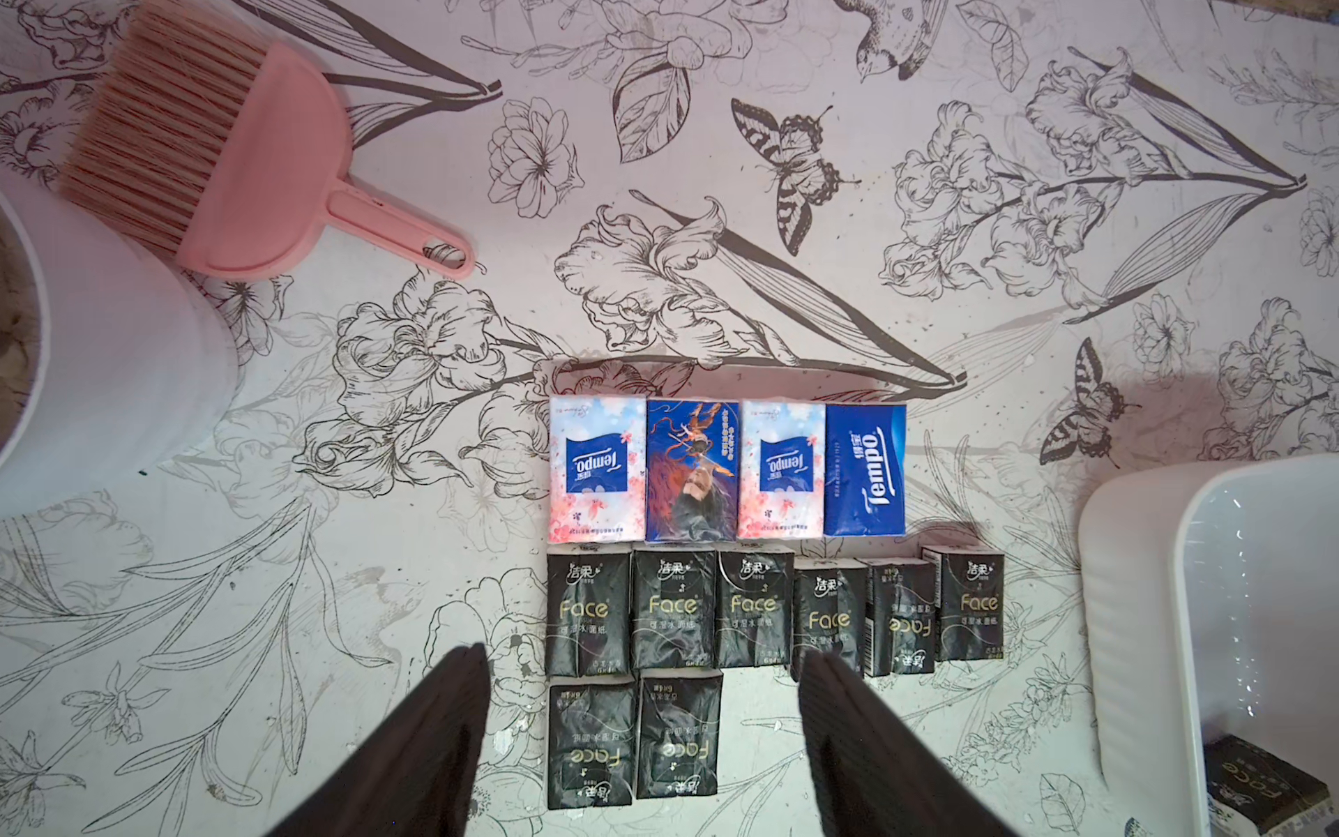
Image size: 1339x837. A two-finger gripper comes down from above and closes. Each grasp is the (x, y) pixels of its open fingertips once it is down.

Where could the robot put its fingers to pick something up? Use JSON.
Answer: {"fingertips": [[727, 386], [727, 546]]}

